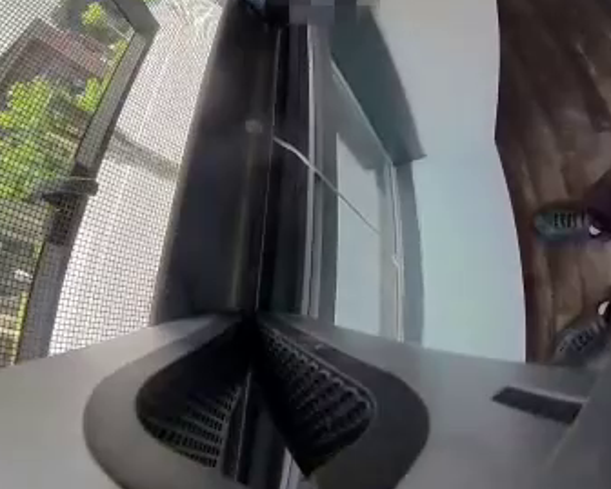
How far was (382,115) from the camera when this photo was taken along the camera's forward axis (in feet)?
2.364

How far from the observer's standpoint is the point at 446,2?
1.274 ft

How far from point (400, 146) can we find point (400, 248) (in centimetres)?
33.3

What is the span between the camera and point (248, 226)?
12.4 cm

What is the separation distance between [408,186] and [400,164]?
0.273ft

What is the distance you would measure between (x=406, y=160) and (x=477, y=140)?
24.9cm

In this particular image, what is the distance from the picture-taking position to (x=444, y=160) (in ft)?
2.991

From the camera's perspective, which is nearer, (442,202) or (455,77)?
(455,77)

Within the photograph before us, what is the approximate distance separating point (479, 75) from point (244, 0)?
0.705m

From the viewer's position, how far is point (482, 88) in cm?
61.2

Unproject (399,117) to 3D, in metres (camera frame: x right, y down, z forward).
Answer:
(0.279, -0.347, 0.728)

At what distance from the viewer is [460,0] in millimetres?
381

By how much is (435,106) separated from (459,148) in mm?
254

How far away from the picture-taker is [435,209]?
0.906 m

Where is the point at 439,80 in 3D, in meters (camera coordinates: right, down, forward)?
(0.350, -0.381, 0.592)

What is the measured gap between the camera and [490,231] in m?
0.824

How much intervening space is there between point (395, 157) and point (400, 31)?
0.491 meters

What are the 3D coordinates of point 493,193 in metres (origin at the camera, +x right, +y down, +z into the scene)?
(0.613, -0.136, 0.832)

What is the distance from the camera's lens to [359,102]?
26.33 inches
